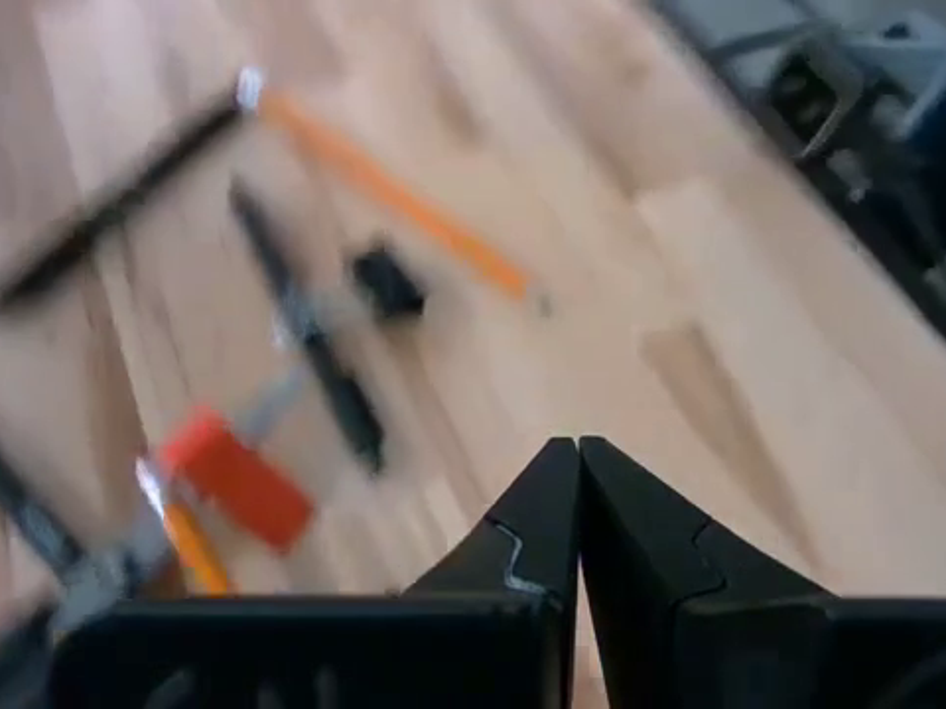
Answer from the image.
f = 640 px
1. To center the orange eraser block on the gripper's axis, what sideways and vertical motion is required (centimeters)? No need to be exact.
10 cm left / 5 cm down.
2. 4 cm forward along the gripper axis — would that still leave it short of the orange eraser block? Return a boolean.
True
